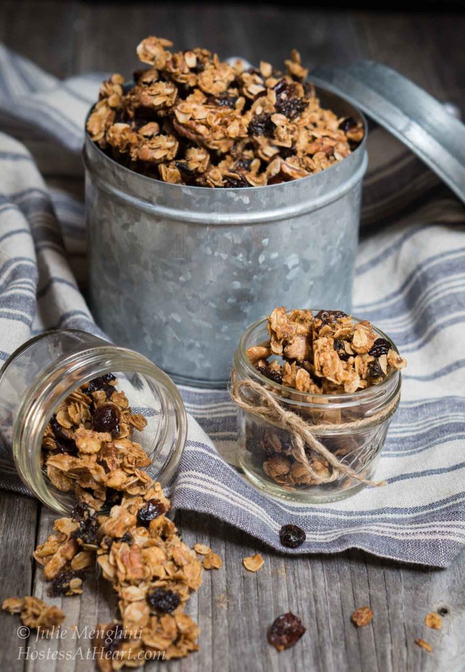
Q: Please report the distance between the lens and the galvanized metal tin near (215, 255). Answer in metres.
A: 0.584 metres
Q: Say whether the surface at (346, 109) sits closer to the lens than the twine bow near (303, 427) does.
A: nope
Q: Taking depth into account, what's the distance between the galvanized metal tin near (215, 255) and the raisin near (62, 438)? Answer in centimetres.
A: 11.2 centimetres
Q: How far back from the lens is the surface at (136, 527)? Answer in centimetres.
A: 51.5 centimetres
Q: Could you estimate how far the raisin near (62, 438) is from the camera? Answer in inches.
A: 21.1 inches
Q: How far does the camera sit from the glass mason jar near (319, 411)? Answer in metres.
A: 0.530 metres
